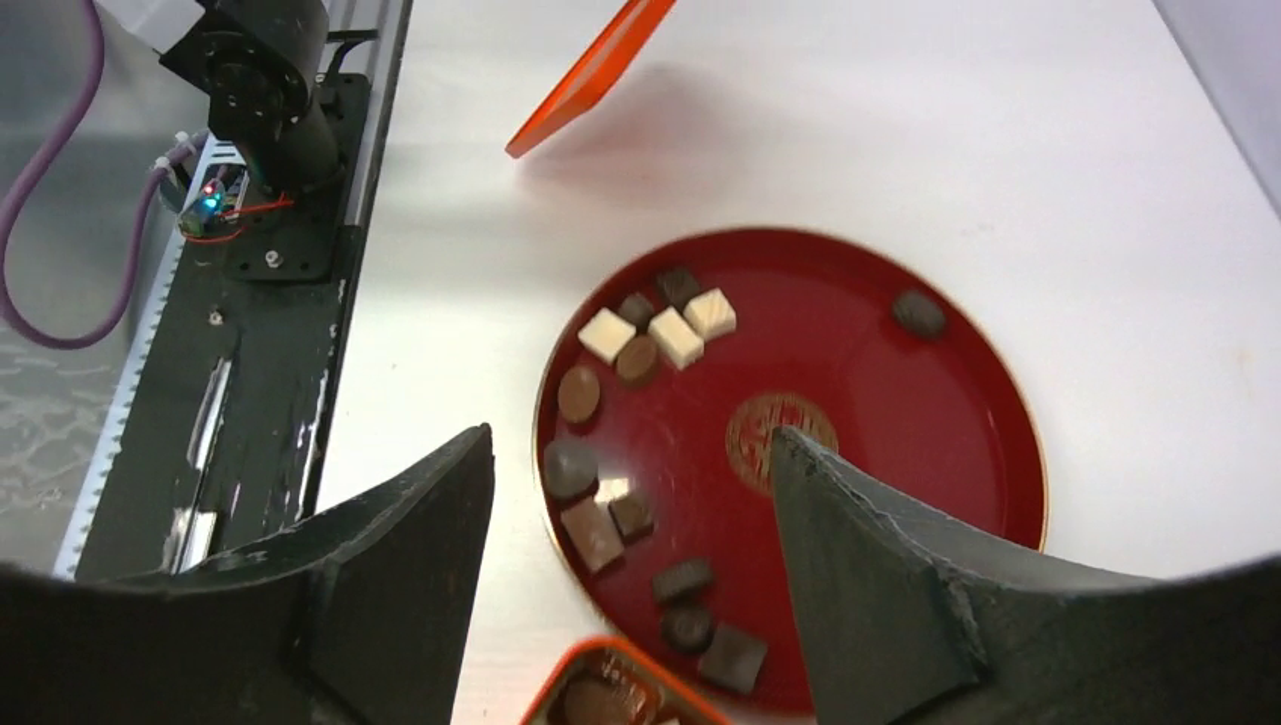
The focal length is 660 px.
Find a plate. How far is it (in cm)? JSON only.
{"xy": [910, 401], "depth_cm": 42.1}
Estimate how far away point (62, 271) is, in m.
0.439
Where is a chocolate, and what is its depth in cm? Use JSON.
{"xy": [731, 663], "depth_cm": 33.1}
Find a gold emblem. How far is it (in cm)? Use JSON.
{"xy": [775, 408], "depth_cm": 41.4}
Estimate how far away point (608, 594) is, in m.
0.356
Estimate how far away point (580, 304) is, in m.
0.448
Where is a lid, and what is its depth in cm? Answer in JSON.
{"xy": [530, 135], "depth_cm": 44.4}
